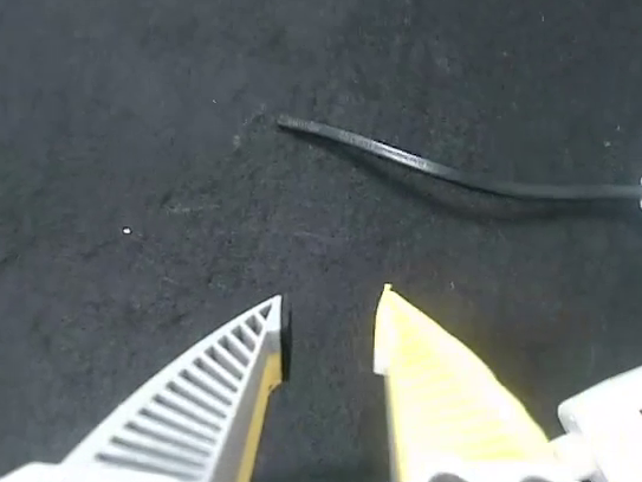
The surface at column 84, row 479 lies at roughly 0.07 meters from the camera.
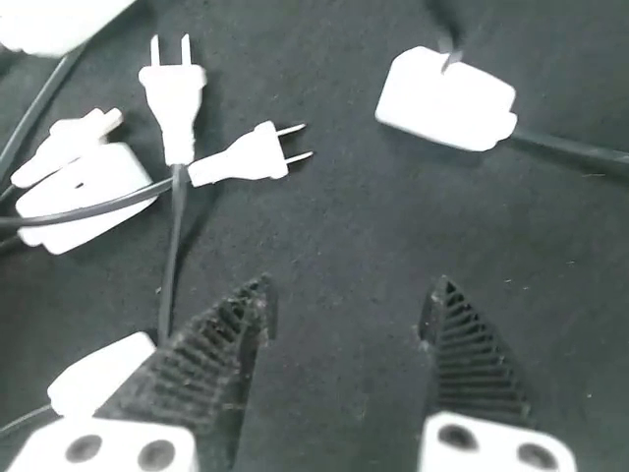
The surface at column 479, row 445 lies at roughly 0.07 meters from the camera.
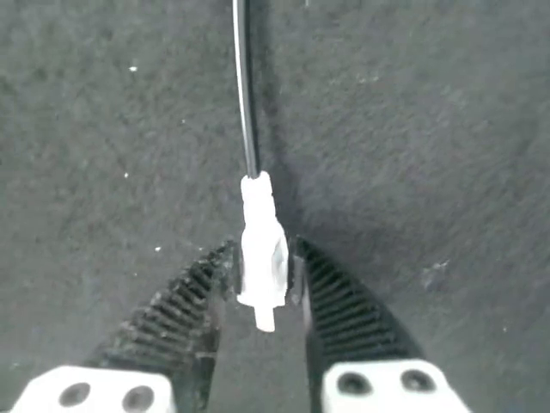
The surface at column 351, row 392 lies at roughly 0.08 meters from the camera.
